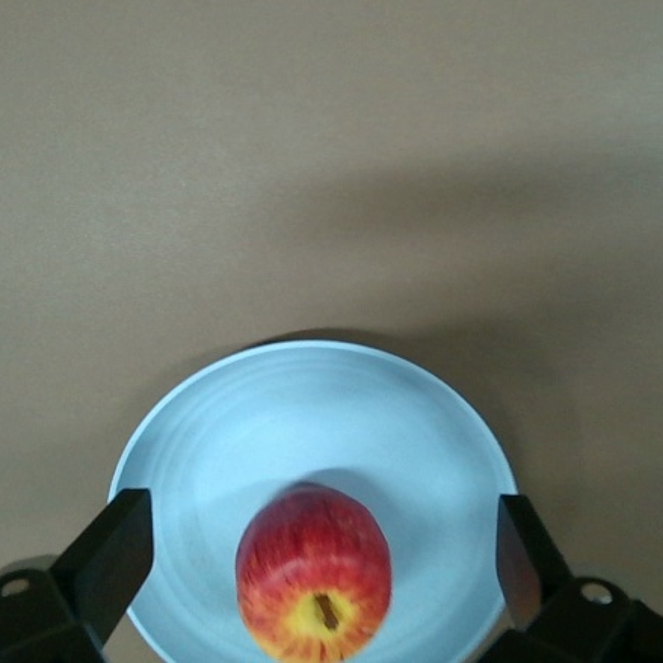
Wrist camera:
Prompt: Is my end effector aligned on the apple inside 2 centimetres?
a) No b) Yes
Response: a

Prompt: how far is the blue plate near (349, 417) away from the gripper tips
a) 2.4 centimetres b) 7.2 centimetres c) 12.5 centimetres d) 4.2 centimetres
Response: c

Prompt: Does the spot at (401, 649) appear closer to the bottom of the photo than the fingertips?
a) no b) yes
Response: b

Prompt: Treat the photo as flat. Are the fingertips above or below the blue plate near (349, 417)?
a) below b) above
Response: a

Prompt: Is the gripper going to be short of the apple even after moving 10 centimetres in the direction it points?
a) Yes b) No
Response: b

